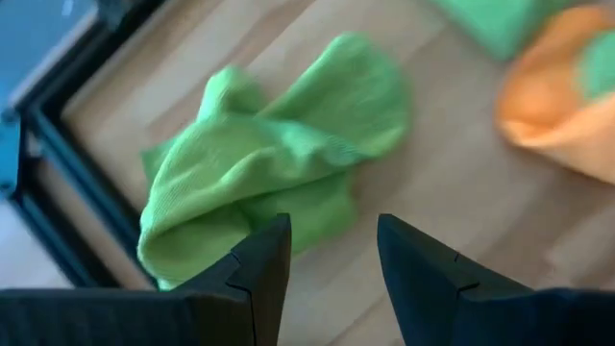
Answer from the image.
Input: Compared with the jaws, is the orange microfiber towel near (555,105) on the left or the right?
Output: Right
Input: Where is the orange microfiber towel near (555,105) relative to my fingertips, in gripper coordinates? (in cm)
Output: 17.0 cm right; 2.7 cm up; 13.4 cm forward
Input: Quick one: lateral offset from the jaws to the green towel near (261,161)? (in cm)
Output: 4.3 cm left
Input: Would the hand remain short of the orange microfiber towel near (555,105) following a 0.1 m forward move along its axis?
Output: Yes
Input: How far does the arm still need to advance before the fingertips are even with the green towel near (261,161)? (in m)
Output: 0.107 m
